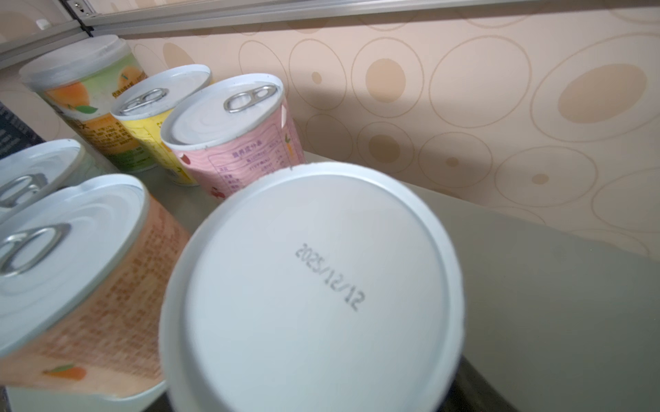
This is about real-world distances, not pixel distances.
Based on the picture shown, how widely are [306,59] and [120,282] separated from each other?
1.191ft

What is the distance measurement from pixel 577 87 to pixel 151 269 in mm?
380

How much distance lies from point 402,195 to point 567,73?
0.959ft

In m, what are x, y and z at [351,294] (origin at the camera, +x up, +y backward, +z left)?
(-0.023, -0.062, -0.006)

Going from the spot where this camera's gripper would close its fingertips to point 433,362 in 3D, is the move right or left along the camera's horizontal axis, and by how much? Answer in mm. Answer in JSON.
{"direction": "right", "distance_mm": 24}

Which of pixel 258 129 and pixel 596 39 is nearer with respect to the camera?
pixel 258 129

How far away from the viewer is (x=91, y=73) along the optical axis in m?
0.170

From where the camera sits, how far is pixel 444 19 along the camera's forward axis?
0.810 ft

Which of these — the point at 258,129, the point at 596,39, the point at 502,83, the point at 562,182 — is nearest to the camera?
the point at 258,129

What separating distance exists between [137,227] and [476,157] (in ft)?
1.276

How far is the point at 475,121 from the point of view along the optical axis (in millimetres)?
305

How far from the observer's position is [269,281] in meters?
0.066

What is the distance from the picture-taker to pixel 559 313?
3.88 inches

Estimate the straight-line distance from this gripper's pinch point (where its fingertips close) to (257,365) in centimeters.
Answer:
4.5

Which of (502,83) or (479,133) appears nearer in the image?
(502,83)

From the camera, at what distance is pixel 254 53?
0.390 meters

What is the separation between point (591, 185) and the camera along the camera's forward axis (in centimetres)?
29.2

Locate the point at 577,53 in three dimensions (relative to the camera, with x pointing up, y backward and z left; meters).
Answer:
(0.135, -0.220, -0.236)

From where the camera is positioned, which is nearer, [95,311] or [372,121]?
[95,311]

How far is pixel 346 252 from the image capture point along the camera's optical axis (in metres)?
0.068

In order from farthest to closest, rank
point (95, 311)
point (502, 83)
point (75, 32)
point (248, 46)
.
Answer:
point (75, 32)
point (248, 46)
point (502, 83)
point (95, 311)

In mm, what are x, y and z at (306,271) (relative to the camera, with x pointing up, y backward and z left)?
(-18, -67, 7)

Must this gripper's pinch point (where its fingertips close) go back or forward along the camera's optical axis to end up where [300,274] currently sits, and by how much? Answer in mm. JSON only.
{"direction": "back", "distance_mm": 28}

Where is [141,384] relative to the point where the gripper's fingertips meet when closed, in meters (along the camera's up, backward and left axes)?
(-0.022, -0.004, 0.080)

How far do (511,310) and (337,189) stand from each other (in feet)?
0.309

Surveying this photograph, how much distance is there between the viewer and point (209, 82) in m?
0.171

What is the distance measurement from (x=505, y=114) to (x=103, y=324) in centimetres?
38.3
